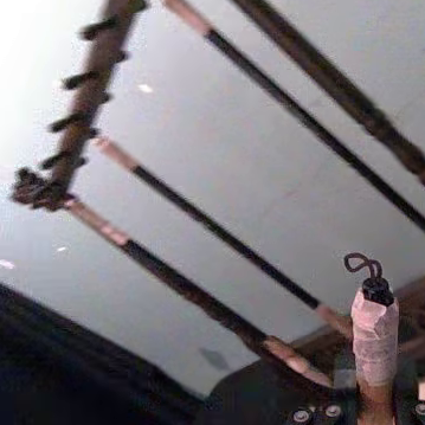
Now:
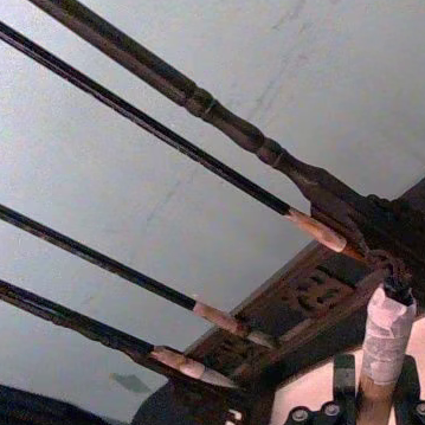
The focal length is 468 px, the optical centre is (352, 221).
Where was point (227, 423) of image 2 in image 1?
hidden
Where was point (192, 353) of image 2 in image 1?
[300, 348]
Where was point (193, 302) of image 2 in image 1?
[316, 302]
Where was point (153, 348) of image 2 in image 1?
[265, 337]
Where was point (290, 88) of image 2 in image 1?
out of view
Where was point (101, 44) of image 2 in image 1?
[301, 61]
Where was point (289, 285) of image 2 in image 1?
[413, 302]
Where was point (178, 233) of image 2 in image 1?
[290, 230]
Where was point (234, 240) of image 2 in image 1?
[342, 245]
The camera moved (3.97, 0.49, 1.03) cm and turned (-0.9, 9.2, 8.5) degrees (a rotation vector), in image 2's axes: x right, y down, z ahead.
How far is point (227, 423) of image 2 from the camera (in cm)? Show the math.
In image 1: hidden, so can't triangulate
Depth ≈ 42.2 cm
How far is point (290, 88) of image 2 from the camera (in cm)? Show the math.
In image 1: out of view, so can't triangulate
Depth ≈ 40.1 cm
